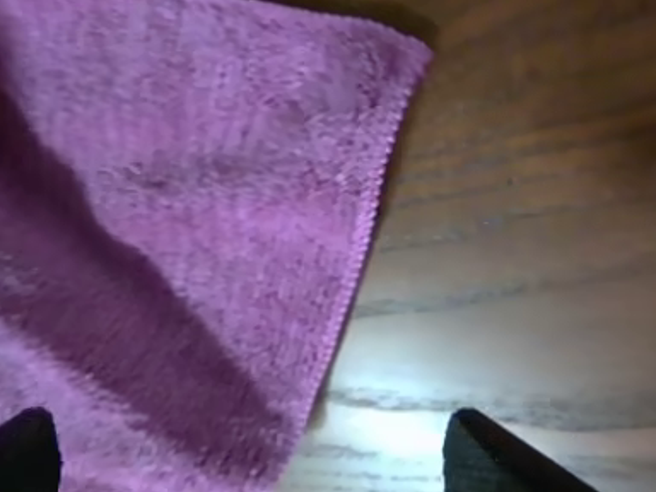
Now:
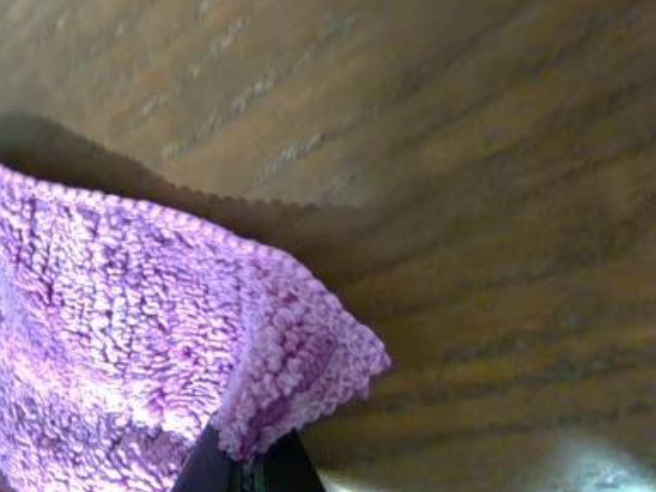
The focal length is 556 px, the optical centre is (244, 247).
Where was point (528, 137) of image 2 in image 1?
[478, 33]
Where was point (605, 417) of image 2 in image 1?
[488, 192]
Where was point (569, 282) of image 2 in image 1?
[484, 115]
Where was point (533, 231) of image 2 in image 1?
[471, 86]
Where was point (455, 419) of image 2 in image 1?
[411, 194]
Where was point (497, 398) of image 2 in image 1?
[436, 181]
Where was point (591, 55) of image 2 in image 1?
out of view
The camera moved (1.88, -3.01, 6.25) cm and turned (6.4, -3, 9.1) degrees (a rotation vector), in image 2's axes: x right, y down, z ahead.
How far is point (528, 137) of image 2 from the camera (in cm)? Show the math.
Same point in image 1: (478, 33)
Lens distortion: small
Without the rotation = (478, 33) rotated by (-6.4, 3, -9.1) degrees = (471, 62)
Disparity in y = 62 - 137 = -75 px
Pixels from centre = 62 - 247 = -185 px
Depth = (focal length · move down - pixels from centre · move ahead) / disparity = (556 · (-3.01) - (-185) · 6.25) / (-75) = (-1673.56 - (-1156.25)) / (-75) = -517.31 / (-75) = 6.9 cm
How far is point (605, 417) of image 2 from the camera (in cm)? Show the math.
Same point in image 1: (488, 192)
Lens distortion: small
Without the rotation = (488, 192) rotated by (-6.4, 3, -9.1) degrees = (514, 213)
Disparity in y = 213 - 417 = -204 px
Pixels from centre = 213 - 247 = -34 px
Depth = (focal length · move down - pixels from centre · move ahead) / disparity = (556 · (-3.01) - (-34) · 6.25) / (-204) = (-1673.56 - (-212.5)) / (-204) = -1461.06 / (-204) = 7.2 cm
